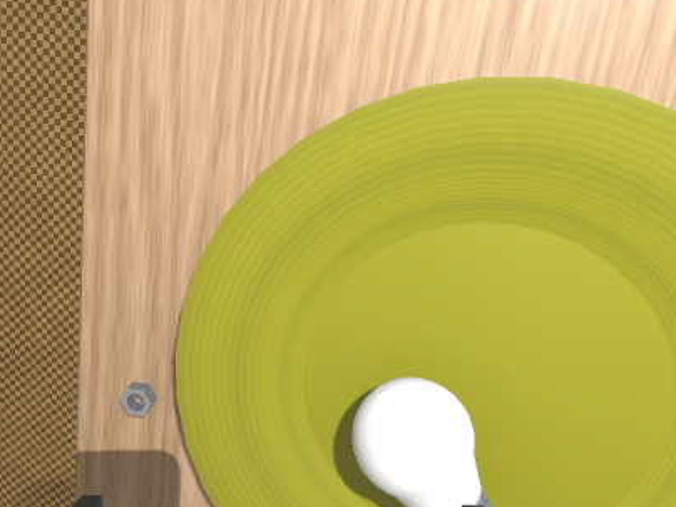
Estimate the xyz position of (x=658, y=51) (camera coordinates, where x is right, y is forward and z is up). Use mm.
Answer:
(103, 231, 65)

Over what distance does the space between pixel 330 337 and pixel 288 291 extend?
26mm

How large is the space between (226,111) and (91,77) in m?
0.057

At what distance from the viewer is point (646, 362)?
0.830 feet

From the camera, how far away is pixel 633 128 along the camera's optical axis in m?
0.223

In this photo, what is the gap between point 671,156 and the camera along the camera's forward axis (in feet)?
0.738

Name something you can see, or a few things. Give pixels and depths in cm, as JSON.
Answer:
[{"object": "bulb", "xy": [422, 455], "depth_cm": 22.6}, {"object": "nut", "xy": [134, 405], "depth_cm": 28.5}, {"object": "plate", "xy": [554, 343], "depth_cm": 25.5}]

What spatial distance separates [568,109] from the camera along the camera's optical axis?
224 mm

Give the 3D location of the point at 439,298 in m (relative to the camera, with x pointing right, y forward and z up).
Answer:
(0.037, 0.256, -0.017)

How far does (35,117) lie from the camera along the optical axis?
109.8 cm

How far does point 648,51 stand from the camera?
23.1 cm

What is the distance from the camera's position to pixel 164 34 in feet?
0.812

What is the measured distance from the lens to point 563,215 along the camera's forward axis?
24.1cm
